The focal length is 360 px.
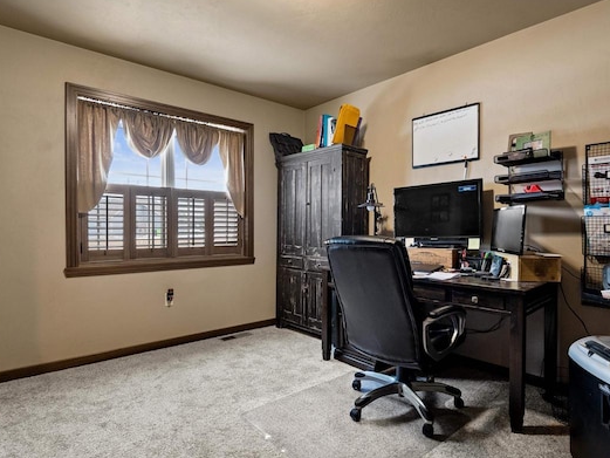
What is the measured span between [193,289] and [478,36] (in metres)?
3.41

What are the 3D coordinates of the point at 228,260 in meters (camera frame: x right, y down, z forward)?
(-0.83, 0.35, 4.00)

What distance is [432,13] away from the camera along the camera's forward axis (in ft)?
8.24

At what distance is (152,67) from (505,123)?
3.17m

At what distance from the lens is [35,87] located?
2.95 meters

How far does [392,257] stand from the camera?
181cm

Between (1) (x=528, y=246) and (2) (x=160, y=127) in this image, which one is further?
(2) (x=160, y=127)

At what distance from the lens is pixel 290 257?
416 cm

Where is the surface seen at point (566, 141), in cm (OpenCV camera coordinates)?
(182, -61, 246)

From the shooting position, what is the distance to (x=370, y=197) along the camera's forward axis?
11.5ft

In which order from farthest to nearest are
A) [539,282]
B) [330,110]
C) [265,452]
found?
[330,110] > [539,282] > [265,452]

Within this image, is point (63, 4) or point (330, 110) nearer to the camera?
point (63, 4)

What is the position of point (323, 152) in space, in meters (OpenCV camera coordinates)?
(0.20, -0.79, 3.76)

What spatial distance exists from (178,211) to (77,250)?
0.94 metres

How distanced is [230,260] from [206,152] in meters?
1.17

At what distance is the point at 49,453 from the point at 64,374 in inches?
47.5

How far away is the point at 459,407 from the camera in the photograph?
2221 mm

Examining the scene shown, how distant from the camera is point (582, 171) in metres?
2.38

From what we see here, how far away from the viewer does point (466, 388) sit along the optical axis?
8.28 ft

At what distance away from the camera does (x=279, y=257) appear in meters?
4.35

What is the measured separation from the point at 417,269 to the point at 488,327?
2.54 feet

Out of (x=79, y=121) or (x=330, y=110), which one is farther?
(x=330, y=110)

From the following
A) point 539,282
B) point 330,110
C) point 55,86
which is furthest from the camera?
point 330,110
